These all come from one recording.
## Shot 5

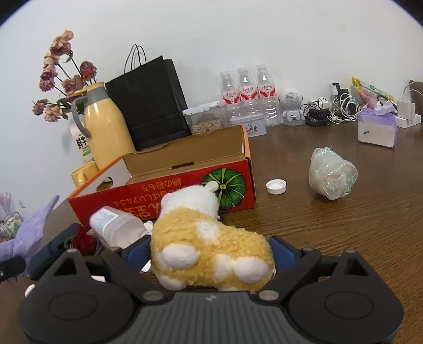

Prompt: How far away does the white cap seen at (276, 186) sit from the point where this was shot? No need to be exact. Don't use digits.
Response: Twenty-seven centimetres.

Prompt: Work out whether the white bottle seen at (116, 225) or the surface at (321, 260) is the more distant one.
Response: The white bottle seen at (116, 225).

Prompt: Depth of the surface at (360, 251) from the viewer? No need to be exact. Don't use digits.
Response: Fourteen centimetres.

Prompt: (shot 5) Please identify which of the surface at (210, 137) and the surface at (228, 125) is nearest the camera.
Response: The surface at (210, 137).

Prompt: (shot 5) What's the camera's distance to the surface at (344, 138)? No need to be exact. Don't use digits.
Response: Forty centimetres.

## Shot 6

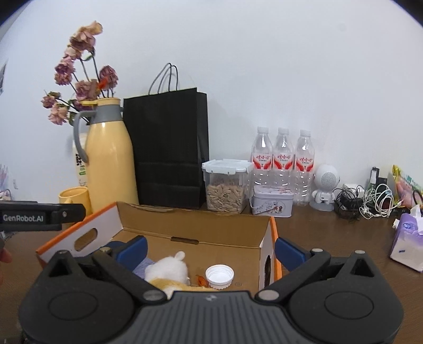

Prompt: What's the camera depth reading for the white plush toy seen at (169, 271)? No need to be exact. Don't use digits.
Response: Twenty-three centimetres.

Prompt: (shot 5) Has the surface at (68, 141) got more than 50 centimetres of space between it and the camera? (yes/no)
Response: Yes.

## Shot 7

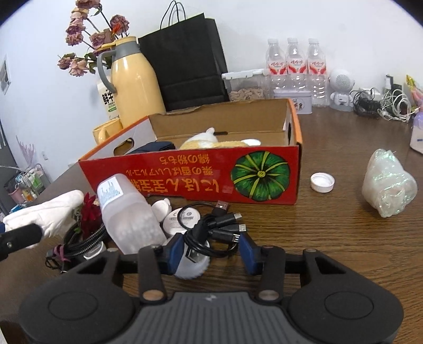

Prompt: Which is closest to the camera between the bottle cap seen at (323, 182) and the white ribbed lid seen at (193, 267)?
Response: The white ribbed lid.

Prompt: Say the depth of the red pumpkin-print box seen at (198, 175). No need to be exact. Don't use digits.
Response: Twenty-one centimetres.

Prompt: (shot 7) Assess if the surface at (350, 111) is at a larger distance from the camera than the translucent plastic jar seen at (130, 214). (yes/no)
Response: Yes.

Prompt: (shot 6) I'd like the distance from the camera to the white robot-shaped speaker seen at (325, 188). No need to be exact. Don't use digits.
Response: Fifty-one centimetres.

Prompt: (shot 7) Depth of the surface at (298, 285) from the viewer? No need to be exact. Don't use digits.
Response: Thirteen centimetres.

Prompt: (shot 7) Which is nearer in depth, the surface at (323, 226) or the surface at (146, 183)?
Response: The surface at (323, 226).

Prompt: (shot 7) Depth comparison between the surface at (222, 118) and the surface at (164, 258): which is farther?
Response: The surface at (222, 118).

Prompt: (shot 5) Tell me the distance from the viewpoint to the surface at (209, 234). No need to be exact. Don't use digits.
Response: Twelve centimetres.

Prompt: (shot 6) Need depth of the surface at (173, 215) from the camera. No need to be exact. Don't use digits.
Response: Thirty-seven centimetres.

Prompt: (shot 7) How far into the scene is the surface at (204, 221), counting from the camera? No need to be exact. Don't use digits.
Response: Sixteen centimetres.

